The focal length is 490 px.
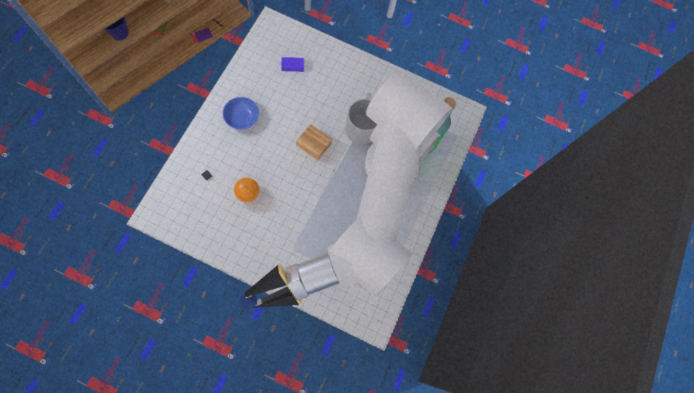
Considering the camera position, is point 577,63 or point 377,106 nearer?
point 377,106

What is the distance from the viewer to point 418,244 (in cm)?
124.1

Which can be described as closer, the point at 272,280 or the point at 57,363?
the point at 272,280

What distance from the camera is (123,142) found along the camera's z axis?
1976mm

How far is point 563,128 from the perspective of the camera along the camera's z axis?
2.15m

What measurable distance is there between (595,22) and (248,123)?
190.3 centimetres

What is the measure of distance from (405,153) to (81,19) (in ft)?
4.48

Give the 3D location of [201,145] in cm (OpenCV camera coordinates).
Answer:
(-38.1, -13.4, 127.3)

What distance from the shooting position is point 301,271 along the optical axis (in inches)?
36.12

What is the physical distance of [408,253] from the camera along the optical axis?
0.91m

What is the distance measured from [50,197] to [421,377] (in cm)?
157.5

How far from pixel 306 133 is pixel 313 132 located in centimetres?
1.7

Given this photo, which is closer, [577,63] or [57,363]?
[57,363]

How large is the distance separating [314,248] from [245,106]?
1.400ft

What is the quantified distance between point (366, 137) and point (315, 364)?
0.95 meters

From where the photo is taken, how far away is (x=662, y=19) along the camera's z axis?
2.37m

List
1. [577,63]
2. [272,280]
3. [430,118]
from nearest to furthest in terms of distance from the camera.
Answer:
[430,118] → [272,280] → [577,63]

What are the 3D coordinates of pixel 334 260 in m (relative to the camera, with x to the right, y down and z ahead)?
(-0.024, 0.119, 0.901)

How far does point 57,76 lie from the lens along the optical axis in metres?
2.04

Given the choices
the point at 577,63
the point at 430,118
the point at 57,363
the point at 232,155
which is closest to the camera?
the point at 430,118

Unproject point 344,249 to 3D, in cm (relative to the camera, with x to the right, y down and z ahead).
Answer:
(-0.4, 9.7, 89.0)

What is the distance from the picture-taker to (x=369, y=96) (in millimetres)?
1265

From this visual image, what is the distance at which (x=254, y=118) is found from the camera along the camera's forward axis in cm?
129.2
